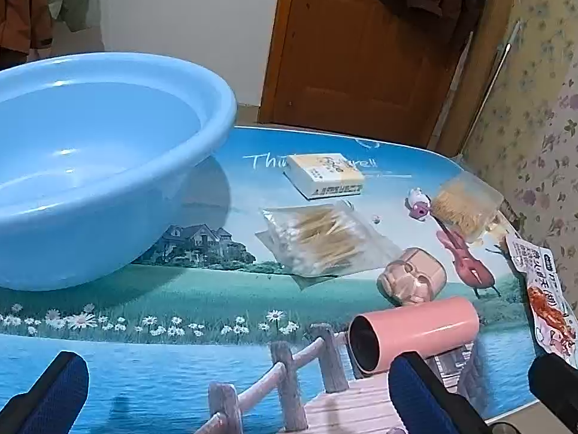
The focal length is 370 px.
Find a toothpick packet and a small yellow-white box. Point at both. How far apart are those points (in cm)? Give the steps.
Toothpick packet: pixel (464, 205), depth ≈ 32.7 cm
Small yellow-white box: pixel (326, 175), depth ≈ 31.5 cm
Offset in the image plane ≈ 15.7 cm
Depth offset = 32.7 - 31.5 = 1.2 cm
Straight-line distance = sqrt(offset in the image plane^2 + depth offset^2) = sqrt(15.7^2 + 1.2^2) = 15.7 cm
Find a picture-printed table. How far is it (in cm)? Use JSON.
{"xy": [132, 382], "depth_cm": 18.1}
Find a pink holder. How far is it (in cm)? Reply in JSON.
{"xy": [413, 280], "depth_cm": 22.8}
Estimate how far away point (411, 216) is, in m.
0.328
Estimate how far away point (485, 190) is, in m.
0.337
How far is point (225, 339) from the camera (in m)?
0.209
